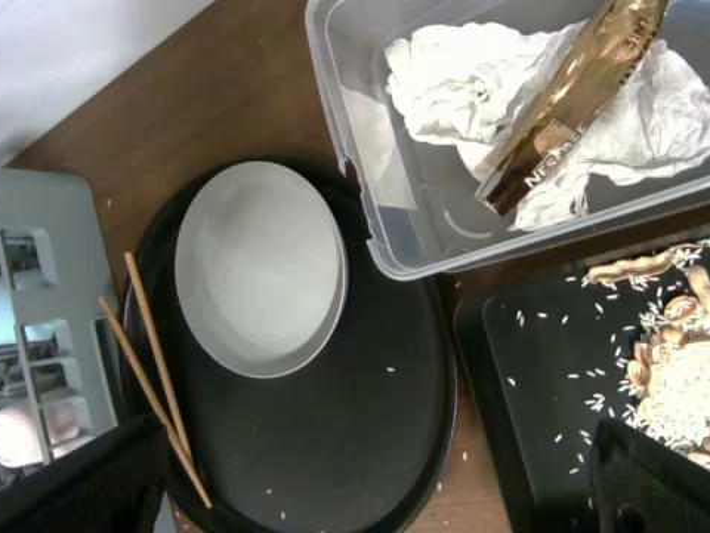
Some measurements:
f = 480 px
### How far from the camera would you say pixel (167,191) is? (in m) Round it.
About 0.50 meters from the camera.

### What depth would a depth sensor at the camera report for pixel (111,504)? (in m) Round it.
0.08 meters from the camera.

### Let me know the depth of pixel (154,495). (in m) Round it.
About 0.09 meters.

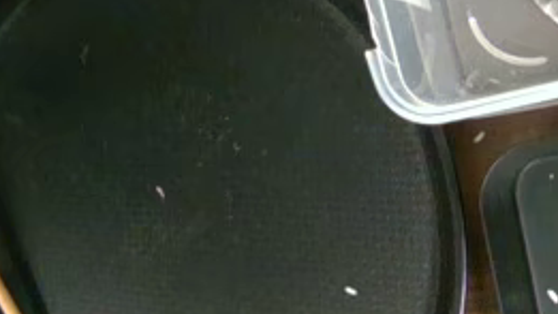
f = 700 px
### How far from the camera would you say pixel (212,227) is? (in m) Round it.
About 0.38 meters from the camera.

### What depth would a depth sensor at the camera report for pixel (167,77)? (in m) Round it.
0.39 meters from the camera.

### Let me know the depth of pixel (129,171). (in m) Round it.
About 0.40 meters.

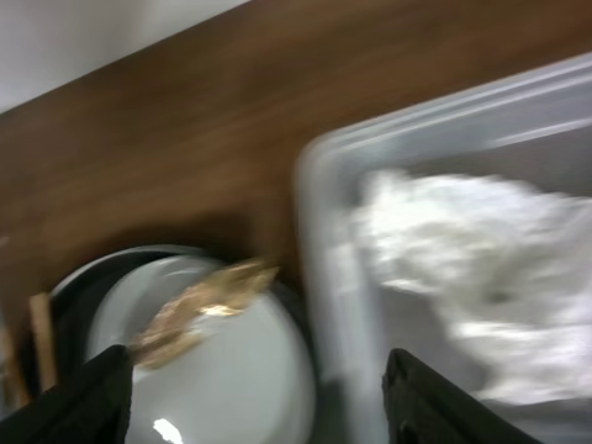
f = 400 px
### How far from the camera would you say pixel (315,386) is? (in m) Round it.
About 0.29 meters from the camera.

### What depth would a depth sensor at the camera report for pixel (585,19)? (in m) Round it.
0.24 meters from the camera.

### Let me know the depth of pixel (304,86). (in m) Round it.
About 0.29 meters.

